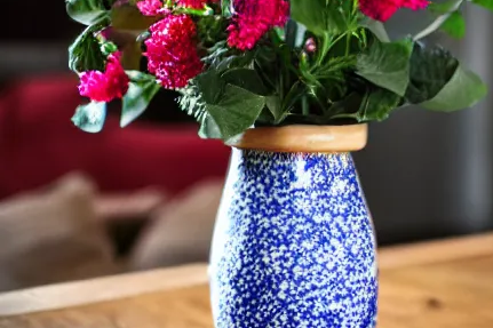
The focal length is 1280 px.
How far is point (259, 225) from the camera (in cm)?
107.4
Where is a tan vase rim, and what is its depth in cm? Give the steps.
Pixel: (304, 138)
Edges: (228, 143), (367, 137)
Apparent span = √((367 − 228)² + (143 − 137)²) = 139 px
Actual span ≈ 11.6 cm
Depth = focal length × actual span ÷ apparent span = 1280 × 11.6 ÷ 139 = 106.8 cm
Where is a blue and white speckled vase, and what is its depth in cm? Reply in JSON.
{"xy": [295, 277], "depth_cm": 106.5}
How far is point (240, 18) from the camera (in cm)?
98.2
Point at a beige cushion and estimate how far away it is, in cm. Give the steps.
Pixel: (180, 230)
Edges: (135, 270), (222, 185)
Apparent span = √((222 − 135)² + (270 − 185)²) = 122 px
Actual span ≈ 23.5 cm
Depth = focal length × actual span ÷ apparent span = 1280 × 23.5 ÷ 122 = 246.6 cm
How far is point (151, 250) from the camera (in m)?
2.45
